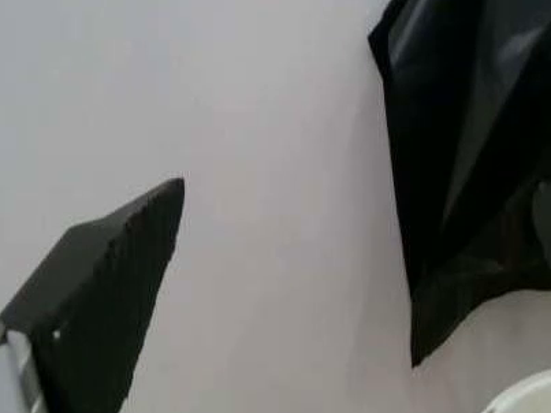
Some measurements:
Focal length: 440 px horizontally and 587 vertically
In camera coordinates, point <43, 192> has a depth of 43 centimeters.
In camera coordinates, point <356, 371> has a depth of 52 centimeters.
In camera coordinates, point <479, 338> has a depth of 52 centimeters.
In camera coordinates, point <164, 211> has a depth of 12 centimeters.
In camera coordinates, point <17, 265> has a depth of 44 centimeters.
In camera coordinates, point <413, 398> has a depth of 54 centimeters.
